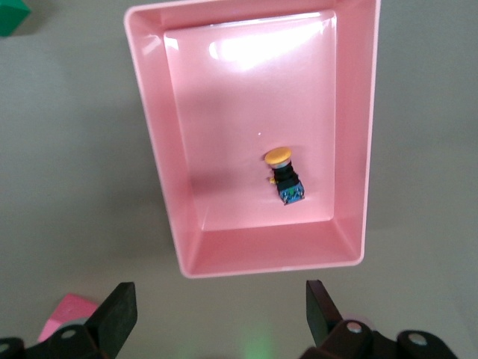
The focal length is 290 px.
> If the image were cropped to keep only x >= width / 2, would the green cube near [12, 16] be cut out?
yes
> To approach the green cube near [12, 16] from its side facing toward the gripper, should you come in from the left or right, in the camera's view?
right
